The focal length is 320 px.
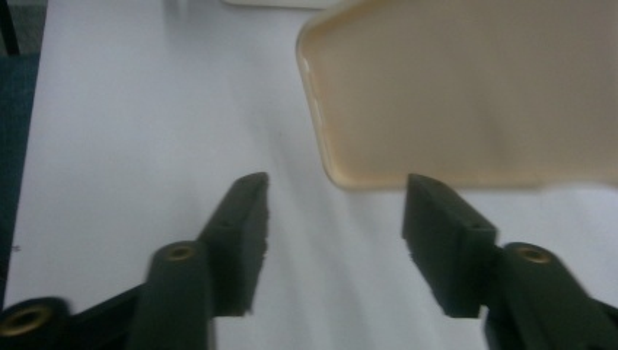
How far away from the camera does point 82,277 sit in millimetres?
154

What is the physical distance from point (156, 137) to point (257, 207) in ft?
0.446

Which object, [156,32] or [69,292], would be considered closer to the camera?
[69,292]

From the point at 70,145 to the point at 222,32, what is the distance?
0.131m

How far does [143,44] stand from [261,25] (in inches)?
3.51

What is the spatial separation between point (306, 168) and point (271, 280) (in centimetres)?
7.2

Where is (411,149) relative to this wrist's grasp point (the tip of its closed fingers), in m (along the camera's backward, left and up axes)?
(-0.020, -0.034, 0.017)

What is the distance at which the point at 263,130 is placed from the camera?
21.1cm

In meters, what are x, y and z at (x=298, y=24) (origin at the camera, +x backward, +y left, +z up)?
(-0.263, 0.009, 0.125)

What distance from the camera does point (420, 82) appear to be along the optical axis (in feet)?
0.451

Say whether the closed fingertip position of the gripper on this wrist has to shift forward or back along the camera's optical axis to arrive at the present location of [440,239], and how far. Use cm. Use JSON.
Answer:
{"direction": "back", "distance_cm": 3.4}

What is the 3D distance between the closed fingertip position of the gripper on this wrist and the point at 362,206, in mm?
92

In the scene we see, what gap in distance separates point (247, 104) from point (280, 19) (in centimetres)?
9.2

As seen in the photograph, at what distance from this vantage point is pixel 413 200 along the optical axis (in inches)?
3.80

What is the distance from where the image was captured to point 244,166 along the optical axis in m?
0.196

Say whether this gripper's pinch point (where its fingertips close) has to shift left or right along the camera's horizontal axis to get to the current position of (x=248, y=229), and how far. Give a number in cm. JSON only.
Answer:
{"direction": "left", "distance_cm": 2.3}

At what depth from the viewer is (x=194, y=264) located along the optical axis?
0.211 ft

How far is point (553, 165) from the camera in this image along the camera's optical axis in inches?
4.60

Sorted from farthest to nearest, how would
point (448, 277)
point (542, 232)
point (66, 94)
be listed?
point (542, 232)
point (66, 94)
point (448, 277)

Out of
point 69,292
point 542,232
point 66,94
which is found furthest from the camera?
point 542,232

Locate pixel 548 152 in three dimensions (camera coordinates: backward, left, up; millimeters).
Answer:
(-117, -90, 8)

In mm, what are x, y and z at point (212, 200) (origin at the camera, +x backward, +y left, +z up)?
(-184, 56, -15)

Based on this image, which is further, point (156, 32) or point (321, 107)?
point (156, 32)

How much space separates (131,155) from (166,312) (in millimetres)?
160

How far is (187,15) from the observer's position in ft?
0.797

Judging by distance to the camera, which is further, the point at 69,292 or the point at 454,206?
the point at 69,292

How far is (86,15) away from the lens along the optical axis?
0.735 feet
